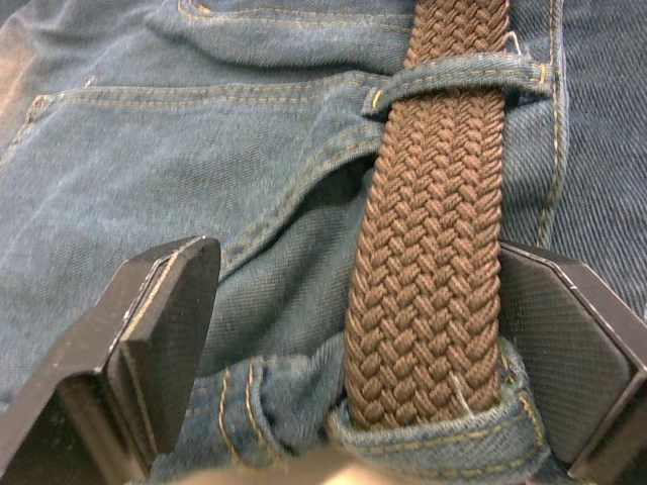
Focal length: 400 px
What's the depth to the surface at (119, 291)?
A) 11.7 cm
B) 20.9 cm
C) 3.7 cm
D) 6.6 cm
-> D) 6.6 cm
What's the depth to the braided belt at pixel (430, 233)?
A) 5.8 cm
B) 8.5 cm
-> B) 8.5 cm
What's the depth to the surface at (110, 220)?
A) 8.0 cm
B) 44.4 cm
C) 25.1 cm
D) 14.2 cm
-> D) 14.2 cm
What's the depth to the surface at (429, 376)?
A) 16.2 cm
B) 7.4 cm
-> B) 7.4 cm
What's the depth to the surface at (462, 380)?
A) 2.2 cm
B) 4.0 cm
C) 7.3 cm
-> C) 7.3 cm
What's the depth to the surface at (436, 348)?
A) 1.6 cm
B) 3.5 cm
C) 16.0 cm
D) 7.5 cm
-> D) 7.5 cm
